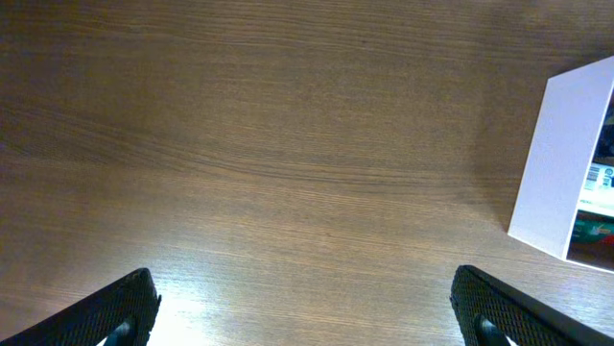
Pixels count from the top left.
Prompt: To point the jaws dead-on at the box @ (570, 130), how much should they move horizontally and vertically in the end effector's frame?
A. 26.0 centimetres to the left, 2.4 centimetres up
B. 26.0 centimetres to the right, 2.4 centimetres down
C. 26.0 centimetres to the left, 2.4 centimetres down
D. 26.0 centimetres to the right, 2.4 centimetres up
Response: B.

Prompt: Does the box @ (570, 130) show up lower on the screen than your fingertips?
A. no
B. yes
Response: A.

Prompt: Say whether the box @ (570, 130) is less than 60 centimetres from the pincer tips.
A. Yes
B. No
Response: A.

